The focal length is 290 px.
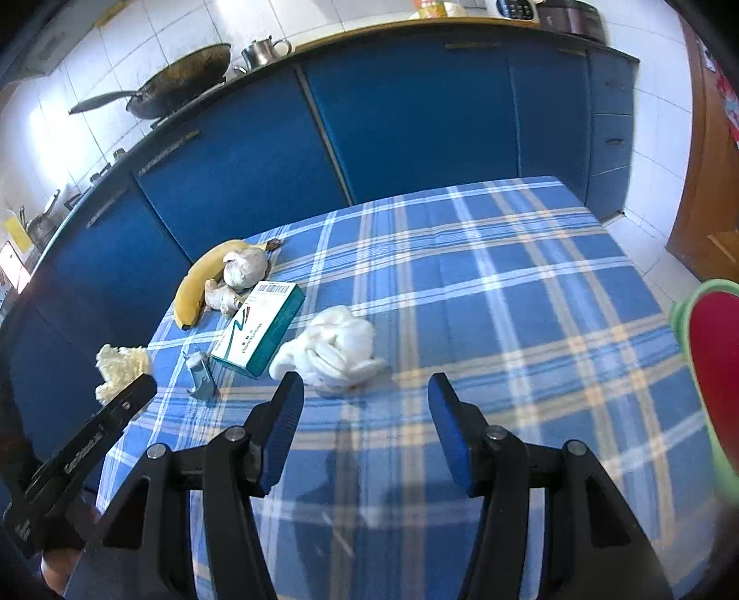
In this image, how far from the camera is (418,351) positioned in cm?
18.6

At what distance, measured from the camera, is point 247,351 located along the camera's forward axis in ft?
0.678

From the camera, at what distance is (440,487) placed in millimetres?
124

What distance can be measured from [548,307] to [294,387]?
0.570ft

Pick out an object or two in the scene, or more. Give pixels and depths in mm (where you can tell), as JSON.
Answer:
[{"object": "green-rimmed red bin", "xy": [711, 369]}, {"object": "blue plaid tablecloth", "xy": [485, 286], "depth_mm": 204}]

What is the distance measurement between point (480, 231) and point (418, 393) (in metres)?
0.166

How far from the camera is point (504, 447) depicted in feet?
0.225

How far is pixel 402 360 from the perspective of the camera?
18.5cm

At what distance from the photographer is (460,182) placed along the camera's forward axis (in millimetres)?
614

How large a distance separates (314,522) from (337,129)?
572mm

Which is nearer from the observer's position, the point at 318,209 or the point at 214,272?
the point at 214,272

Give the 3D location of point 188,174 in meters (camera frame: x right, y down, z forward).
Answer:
(-0.346, -0.252, 0.426)

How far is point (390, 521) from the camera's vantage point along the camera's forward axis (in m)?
0.118

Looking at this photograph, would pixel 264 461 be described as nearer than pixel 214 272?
Yes

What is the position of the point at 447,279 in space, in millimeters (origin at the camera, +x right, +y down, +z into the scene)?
(64, -21, 219)

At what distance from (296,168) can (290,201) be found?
0.234 feet

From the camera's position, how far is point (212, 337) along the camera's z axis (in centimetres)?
26.3

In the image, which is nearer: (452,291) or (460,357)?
(460,357)
